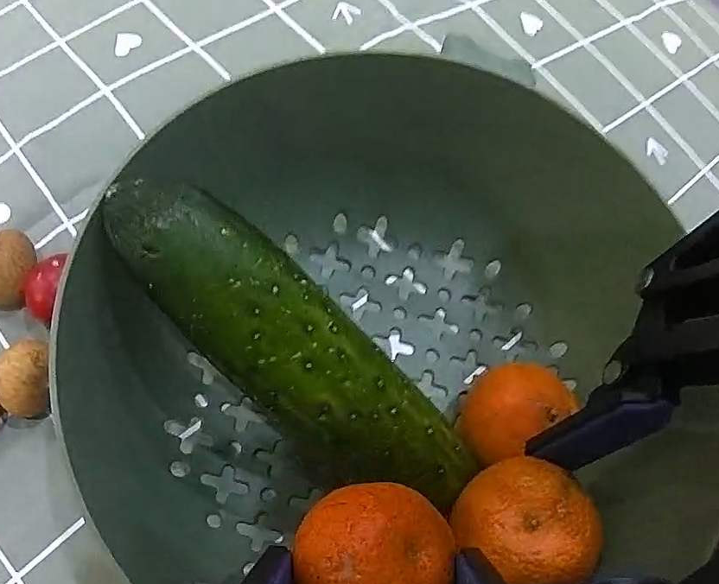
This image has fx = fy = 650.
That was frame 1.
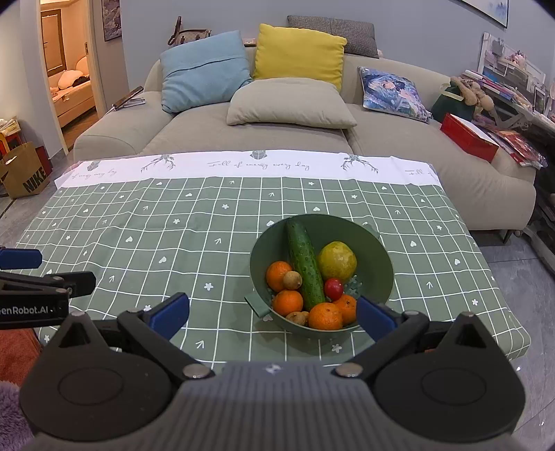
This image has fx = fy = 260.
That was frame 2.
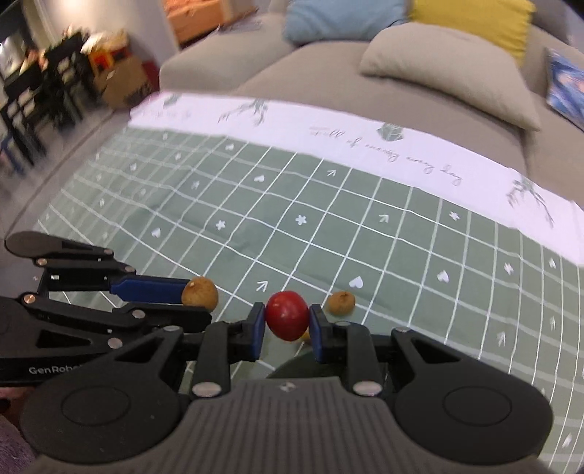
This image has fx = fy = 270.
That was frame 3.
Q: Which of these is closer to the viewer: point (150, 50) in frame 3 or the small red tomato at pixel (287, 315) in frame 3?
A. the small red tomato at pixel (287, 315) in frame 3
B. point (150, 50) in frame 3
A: A
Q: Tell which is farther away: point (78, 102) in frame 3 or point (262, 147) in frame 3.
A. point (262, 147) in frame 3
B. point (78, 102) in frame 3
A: B
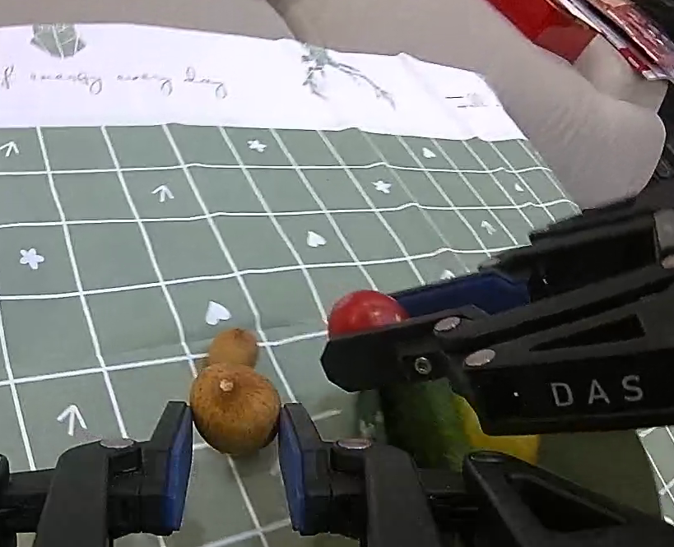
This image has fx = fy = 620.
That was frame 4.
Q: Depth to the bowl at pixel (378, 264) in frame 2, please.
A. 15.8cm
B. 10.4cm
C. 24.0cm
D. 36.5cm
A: D
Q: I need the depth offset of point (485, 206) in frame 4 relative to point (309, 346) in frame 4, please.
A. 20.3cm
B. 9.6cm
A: A
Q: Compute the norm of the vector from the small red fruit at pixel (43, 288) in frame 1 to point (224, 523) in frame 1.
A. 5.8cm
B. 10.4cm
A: B
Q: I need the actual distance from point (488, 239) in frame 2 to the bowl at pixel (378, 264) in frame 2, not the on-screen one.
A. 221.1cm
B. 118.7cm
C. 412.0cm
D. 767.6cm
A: B
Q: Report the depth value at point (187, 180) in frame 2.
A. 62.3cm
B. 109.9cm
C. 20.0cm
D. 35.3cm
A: A
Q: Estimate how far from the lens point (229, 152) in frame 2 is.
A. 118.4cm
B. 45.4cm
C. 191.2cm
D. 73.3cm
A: D
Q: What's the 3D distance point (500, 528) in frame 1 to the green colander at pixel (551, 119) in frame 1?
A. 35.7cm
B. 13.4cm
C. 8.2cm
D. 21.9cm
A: B
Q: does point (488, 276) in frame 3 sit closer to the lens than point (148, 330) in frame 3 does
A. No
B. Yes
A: A
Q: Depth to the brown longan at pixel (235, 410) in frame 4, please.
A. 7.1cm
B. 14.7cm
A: B
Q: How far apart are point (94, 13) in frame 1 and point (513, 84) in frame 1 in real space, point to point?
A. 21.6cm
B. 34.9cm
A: A
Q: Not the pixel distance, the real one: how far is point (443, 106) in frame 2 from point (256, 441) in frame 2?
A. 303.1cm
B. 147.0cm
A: B
